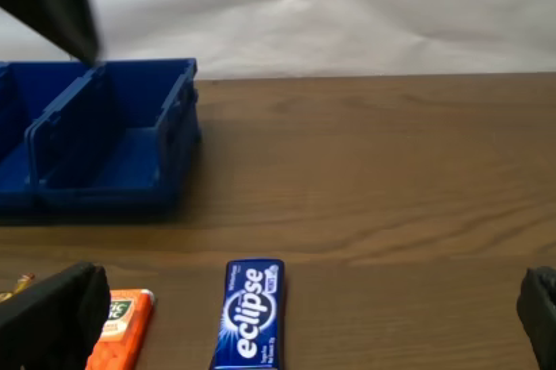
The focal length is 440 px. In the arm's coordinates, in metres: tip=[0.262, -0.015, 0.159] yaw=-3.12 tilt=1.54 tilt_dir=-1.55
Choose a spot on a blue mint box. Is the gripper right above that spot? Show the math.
Blue mint box: at (249, 347)
Where the gripper would land: below the picture
Offset right in the picture ≈ -0.040 m
Offset up in the picture ≈ 0.078 m
Picture right, in the arm's axes = (cos(yaw), sin(yaw)) = (cos(-3.12), sin(-3.12)) = (-1.000, -0.022)
Picture up, in the arm's axes = (-sin(yaw), cos(yaw)) = (0.022, -1.000)
Move = offset right × picture right + offset up × picture up = -0.040 × (-1.000, -0.022) + 0.078 × (0.022, -1.000) = (0.042, -0.077) m
Goal = tip + move = (0.262, -0.015) + (0.042, -0.077) = (0.304, -0.092) m
Length of the move = √(0.042² + (-0.077)²) = 0.088 m
Lined up (within 0.02 m)? 0.088 ≥ 0.02, so no
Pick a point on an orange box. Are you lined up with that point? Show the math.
Orange box: at (133, 301)
Where the gripper would land: below the picture
Offset right in the picture ≈ -0.119 m
Offset up in the picture ≈ 0.112 m
Picture right, in the arm's axes = (cos(yaw), sin(yaw)) = (cos(-3.12), sin(-3.12)) = (-1.000, -0.022)
Picture up, in the arm's axes = (-sin(yaw), cos(yaw)) = (0.022, -1.000)
Move = offset right × picture right + offset up × picture up = -0.119 × (-1.000, -0.022) + 0.112 × (0.022, -1.000) = (0.121, -0.109) m
Goal = tip + move = (0.262, -0.015) + (0.121, -0.109) = (0.383, -0.124) m
Length of the move = √(0.121² + (-0.109)²) = 0.163 m
Lined up (within 0.02 m)? 0.163 ≥ 0.02, so no
